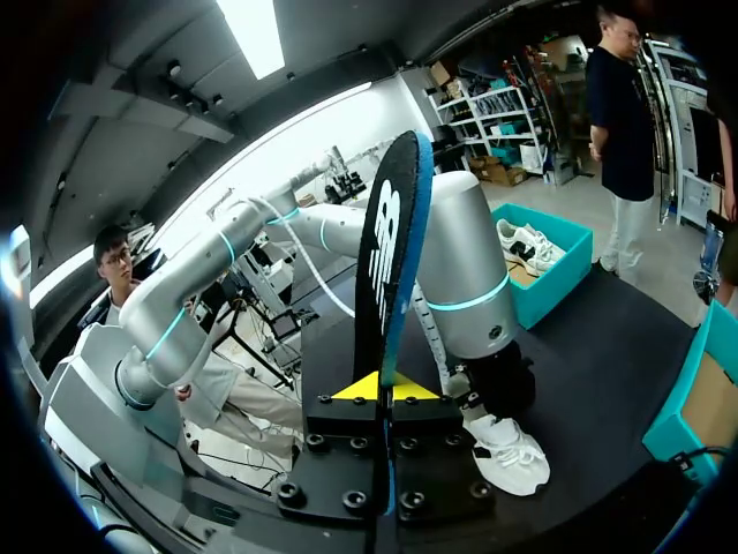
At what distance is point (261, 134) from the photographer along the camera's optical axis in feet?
11.265

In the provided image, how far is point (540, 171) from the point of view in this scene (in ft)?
8.746

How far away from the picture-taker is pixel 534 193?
8.450 feet

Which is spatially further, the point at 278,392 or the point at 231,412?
the point at 278,392

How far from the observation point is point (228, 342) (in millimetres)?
3273

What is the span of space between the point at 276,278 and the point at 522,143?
3.926 meters

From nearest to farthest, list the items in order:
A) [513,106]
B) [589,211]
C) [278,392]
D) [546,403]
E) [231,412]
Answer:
[546,403] < [231,412] < [278,392] < [589,211] < [513,106]

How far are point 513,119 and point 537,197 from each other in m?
1.419

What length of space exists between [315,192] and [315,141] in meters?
1.001

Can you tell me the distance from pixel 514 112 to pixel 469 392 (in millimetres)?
3561

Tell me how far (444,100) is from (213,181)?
4.844 m

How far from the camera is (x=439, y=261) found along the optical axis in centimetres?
20.8

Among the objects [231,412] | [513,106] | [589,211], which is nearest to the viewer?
[231,412]

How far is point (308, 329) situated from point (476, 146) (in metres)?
4.512

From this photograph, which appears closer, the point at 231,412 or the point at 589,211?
the point at 231,412

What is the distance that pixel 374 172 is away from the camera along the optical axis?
4014mm

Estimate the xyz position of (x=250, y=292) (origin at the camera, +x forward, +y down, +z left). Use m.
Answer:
(2.202, 0.087, 1.397)

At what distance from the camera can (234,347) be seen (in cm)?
302.7

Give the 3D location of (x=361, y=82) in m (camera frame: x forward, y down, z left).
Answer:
(3.470, -3.889, 0.501)

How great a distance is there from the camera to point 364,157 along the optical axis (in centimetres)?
377.9

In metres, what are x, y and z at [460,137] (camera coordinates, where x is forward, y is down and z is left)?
(4.088, -2.938, -1.473)

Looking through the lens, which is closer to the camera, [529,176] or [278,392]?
[278,392]

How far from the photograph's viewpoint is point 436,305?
235mm
